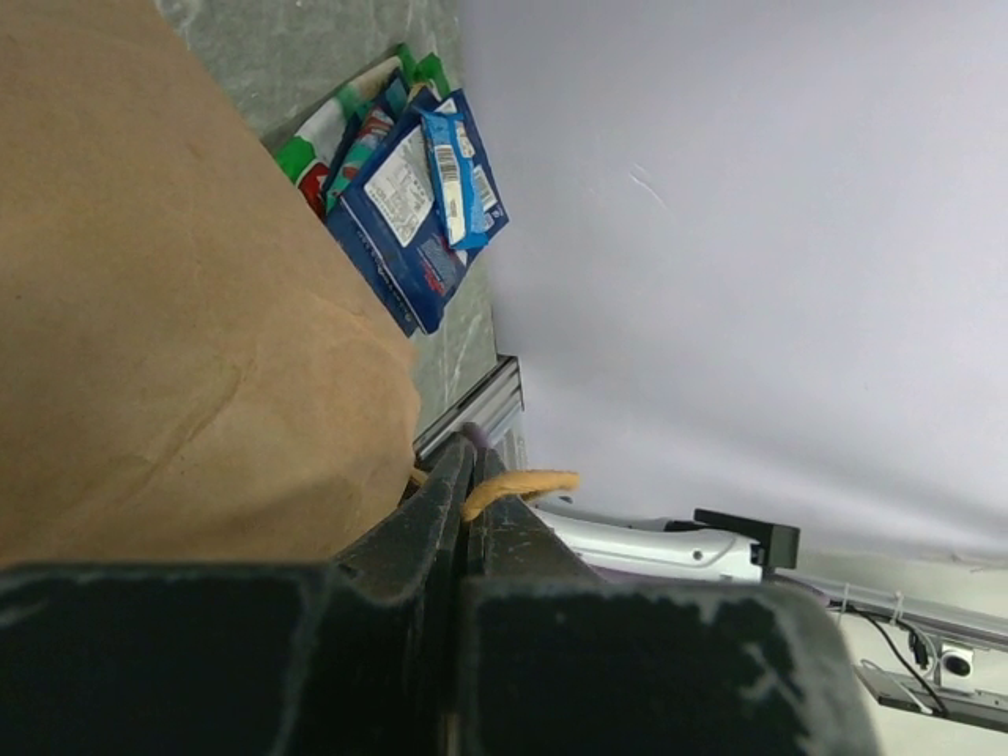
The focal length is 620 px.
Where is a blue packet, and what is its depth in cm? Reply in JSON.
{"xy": [449, 148], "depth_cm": 53.4}
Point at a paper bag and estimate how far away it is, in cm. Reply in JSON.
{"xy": [208, 397], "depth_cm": 12.5}
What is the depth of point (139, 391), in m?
0.118
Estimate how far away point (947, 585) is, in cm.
84.0
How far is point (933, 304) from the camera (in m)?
0.682
